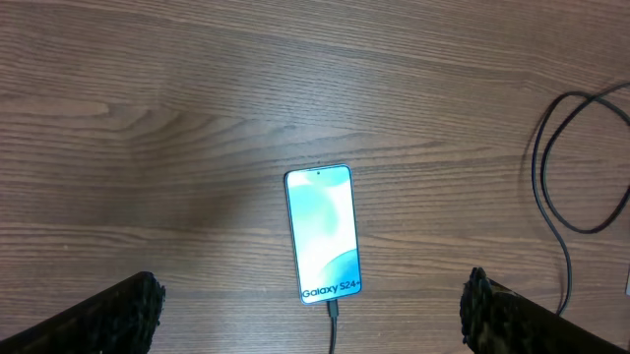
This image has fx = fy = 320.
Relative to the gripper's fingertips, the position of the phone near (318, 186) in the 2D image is higher.
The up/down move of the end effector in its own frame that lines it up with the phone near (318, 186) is 0.10 m down.
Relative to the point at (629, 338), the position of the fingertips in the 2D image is higher.
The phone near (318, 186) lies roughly 0.27 m from the fingertips.
